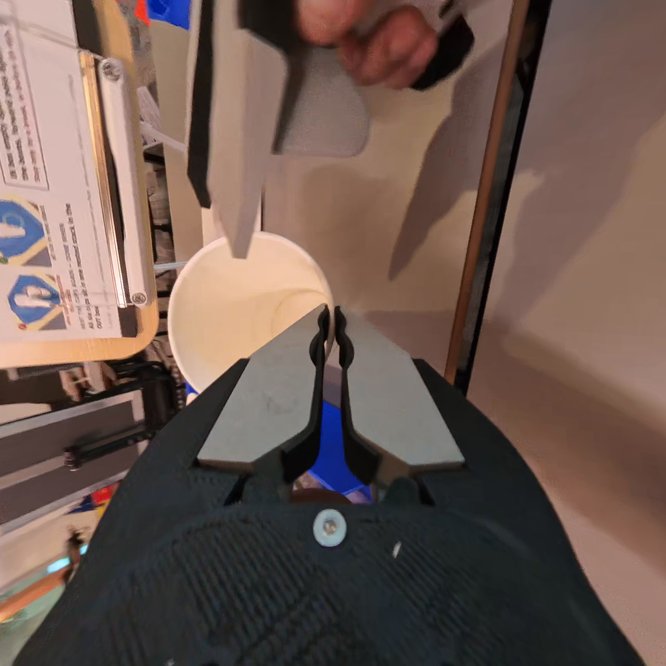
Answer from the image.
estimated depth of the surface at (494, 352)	0.214 m
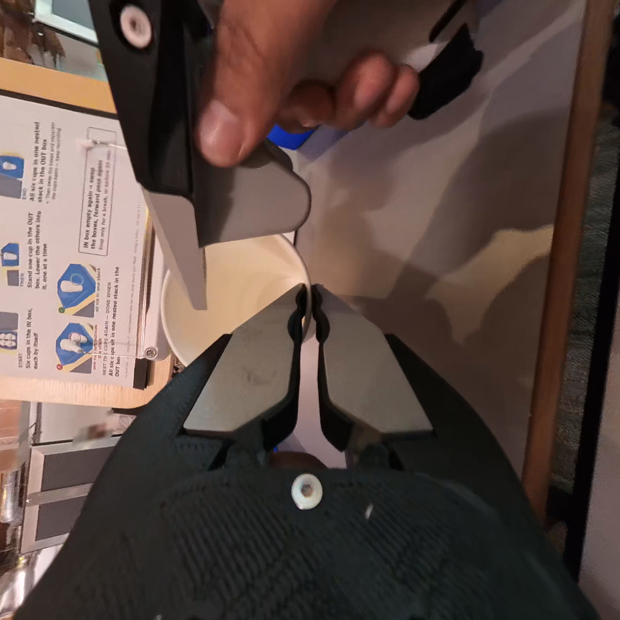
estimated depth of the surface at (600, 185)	0.102 m
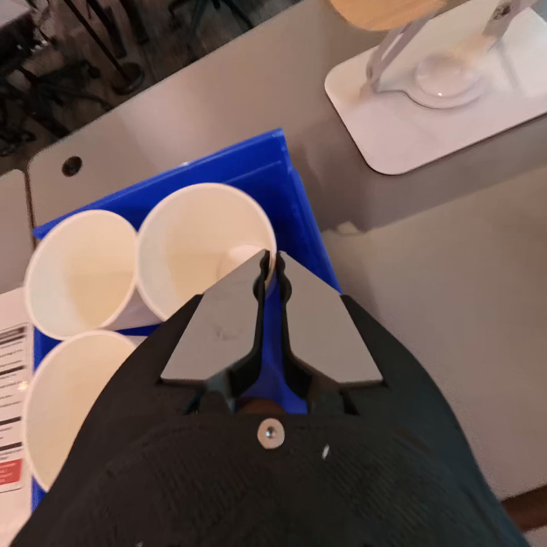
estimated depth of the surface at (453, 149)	0.233 m
